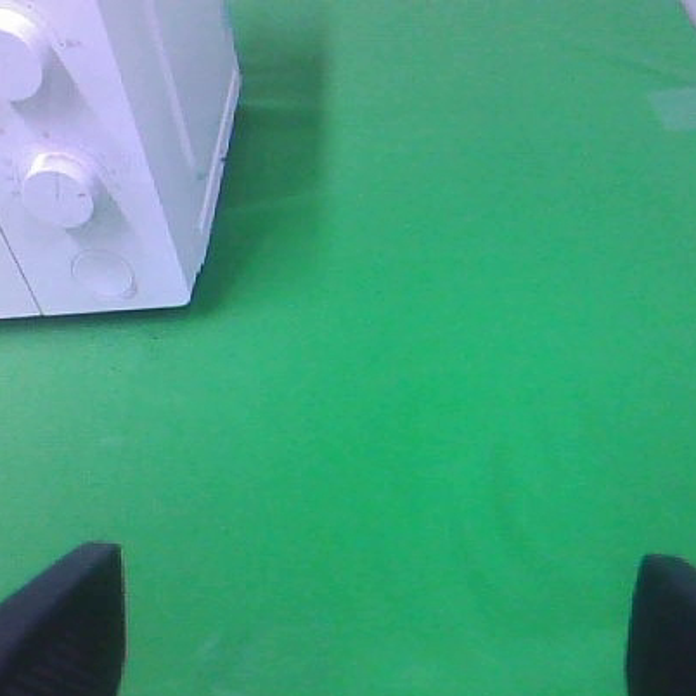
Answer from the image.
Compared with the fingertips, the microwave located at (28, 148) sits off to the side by 17.8 cm left.
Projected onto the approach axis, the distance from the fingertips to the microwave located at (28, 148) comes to 37.0 cm.
